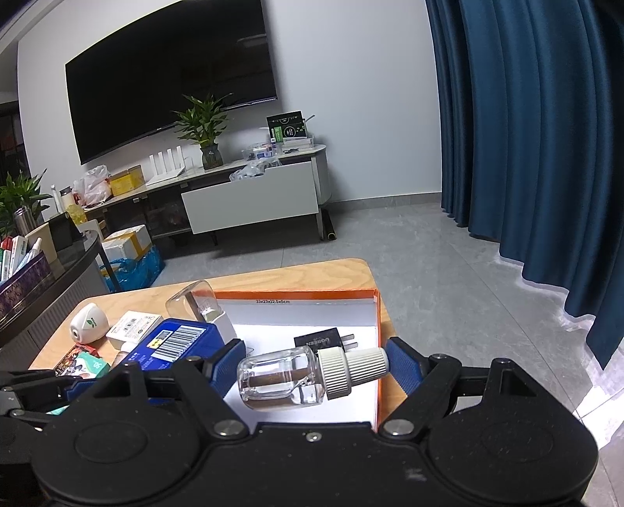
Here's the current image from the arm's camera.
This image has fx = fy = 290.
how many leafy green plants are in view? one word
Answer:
Two
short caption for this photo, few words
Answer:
Gripper holding a clear bottle above a table
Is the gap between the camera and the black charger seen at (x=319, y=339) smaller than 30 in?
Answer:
yep
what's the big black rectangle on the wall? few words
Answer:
a flat-screen TV
